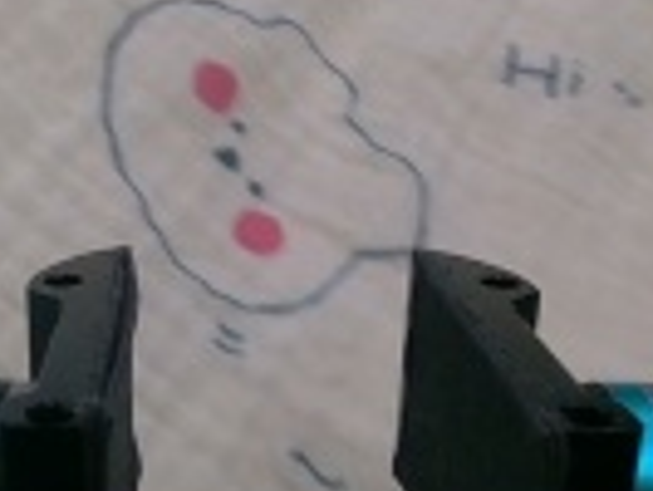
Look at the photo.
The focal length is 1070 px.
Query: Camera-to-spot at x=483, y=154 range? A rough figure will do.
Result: 19 cm
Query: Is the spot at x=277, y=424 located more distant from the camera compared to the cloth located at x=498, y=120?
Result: Nope
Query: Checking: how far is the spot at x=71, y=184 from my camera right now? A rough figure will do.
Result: 16 cm
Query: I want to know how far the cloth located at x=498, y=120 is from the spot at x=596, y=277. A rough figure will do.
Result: 3 cm
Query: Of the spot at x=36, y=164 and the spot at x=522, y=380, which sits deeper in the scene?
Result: The spot at x=36, y=164
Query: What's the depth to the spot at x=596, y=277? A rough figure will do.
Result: 18 cm
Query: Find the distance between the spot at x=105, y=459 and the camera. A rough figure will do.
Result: 7 cm
